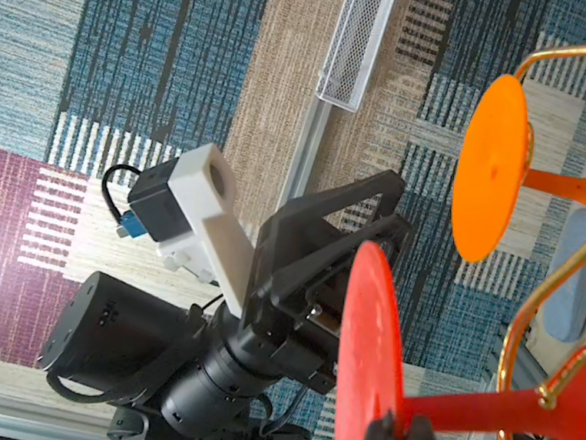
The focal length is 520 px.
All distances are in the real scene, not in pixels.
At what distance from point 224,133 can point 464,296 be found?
440 mm

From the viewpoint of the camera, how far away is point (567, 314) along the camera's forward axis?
62.7 cm

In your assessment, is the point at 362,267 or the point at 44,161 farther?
the point at 44,161

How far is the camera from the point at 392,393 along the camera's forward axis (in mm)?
94

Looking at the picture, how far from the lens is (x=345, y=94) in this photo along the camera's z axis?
0.687 m

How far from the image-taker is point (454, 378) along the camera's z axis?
33.68 inches

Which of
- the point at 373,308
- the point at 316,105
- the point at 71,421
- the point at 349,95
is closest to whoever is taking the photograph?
the point at 373,308

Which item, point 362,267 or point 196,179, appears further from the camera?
point 196,179

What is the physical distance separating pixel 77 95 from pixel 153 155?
0.388ft

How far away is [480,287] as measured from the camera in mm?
814

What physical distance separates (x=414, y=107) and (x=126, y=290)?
0.522m

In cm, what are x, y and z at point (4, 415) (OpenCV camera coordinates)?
(-38.0, 24.3, 84.6)

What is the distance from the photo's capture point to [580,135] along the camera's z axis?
73.7 cm

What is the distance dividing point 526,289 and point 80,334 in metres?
0.696

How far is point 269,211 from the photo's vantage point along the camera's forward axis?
31.11 inches

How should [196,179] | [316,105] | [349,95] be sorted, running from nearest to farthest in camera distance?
[196,179]
[349,95]
[316,105]

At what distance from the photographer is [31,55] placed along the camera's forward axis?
0.738 meters

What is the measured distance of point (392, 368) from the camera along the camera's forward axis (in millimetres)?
97

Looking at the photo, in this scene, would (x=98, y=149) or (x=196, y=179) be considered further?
(x=98, y=149)

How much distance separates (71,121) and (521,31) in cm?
64.6

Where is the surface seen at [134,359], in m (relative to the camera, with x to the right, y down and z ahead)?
(-0.089, 0.075, 0.347)

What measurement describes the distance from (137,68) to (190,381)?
498 mm

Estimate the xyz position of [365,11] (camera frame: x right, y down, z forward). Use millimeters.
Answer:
(100, -263, 670)
